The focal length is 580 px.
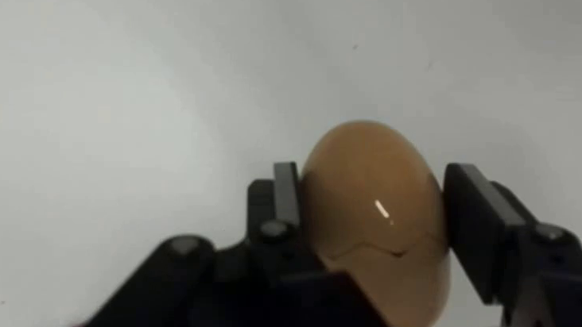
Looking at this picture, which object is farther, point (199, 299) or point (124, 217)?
point (124, 217)

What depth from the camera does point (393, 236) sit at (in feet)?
0.521

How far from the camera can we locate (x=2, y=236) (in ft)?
1.130

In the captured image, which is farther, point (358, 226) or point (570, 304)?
point (358, 226)

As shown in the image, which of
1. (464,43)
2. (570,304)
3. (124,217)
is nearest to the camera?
(570,304)

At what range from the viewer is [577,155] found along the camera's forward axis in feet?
0.883

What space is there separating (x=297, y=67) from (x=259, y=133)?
0.040 meters

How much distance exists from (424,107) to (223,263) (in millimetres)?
178

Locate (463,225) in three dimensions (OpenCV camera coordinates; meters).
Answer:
(0.046, 0.016, 0.161)

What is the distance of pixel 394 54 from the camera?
0.270m

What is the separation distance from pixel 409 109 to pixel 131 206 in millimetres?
159

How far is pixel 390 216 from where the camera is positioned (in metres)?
0.160

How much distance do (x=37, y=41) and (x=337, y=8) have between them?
15.9cm

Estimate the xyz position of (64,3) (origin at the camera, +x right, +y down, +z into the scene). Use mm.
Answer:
(-116, -82, 291)

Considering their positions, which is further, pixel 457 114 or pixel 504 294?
pixel 457 114

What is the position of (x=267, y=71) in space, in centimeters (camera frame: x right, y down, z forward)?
(-1.2, -4.5, 28.3)

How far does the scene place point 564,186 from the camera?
275 millimetres

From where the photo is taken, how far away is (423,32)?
26.5 centimetres

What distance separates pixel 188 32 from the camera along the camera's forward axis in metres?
0.284

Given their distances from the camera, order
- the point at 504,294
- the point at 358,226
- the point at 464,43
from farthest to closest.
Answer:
the point at 464,43
the point at 358,226
the point at 504,294

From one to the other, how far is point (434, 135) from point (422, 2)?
0.062 meters

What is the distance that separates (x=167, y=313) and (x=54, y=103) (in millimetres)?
244

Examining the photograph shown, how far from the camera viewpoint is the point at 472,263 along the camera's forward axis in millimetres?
155
